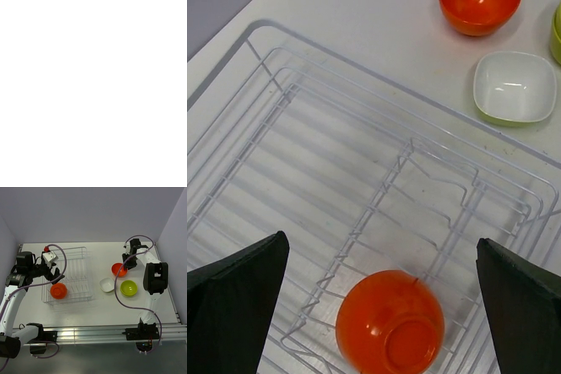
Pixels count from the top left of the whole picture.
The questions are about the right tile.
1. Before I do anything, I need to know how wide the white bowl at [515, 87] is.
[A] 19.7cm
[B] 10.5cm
[B]
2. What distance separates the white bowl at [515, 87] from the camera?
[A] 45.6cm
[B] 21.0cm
[A]
